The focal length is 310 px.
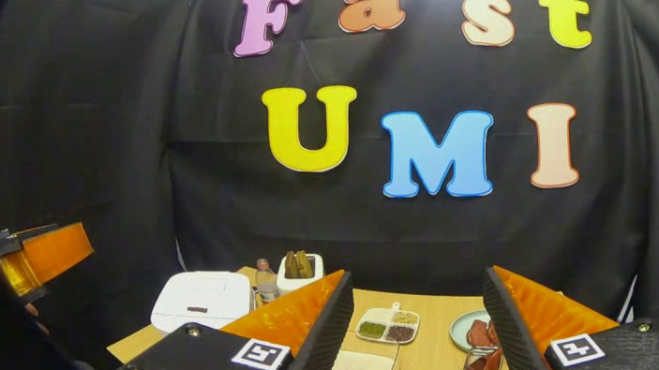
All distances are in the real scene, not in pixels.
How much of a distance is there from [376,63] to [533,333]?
3.149ft

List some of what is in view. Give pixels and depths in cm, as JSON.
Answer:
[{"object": "small bottle", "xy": [266, 281], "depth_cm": 75.5}, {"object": "white rice cooker", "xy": [202, 300], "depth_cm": 62.2}, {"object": "teal plate", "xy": [462, 331], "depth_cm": 62.5}, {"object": "metal rack", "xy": [481, 367], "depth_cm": 41.7}, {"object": "white chopstick holder", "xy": [301, 271], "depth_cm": 77.4}]

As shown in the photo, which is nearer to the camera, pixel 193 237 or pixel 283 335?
pixel 283 335

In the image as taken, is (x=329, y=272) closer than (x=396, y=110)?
No

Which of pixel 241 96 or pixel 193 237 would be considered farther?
pixel 193 237

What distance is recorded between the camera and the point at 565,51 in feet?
2.198

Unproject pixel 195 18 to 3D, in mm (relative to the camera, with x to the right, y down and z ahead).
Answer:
(-687, -798, 1079)

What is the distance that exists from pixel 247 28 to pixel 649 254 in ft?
5.455

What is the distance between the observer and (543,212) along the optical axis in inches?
29.92

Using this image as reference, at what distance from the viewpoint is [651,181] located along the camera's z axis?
506 mm

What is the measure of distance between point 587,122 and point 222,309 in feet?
3.900

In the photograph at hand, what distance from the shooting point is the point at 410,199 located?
2.996 ft

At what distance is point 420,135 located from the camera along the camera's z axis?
0.874 meters

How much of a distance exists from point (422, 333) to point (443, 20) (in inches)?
42.64

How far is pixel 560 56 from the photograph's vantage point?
0.681 m

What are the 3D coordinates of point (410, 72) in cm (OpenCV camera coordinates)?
(24.2, -40.2, 85.9)

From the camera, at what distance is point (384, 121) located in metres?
0.901

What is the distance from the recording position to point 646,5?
14.90 inches
